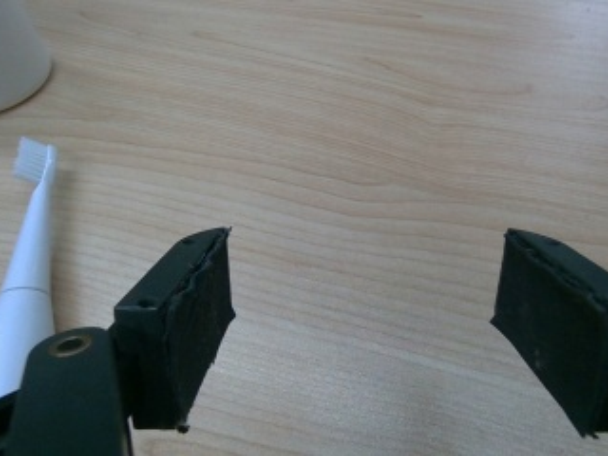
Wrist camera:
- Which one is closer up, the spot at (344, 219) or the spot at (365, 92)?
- the spot at (344, 219)
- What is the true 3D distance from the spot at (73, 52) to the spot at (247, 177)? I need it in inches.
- approx. 6.5 in
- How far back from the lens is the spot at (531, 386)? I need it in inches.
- approx. 5.4 in
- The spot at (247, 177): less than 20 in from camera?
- yes
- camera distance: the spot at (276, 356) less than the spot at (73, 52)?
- yes
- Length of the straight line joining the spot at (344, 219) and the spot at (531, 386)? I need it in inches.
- approx. 3.8 in
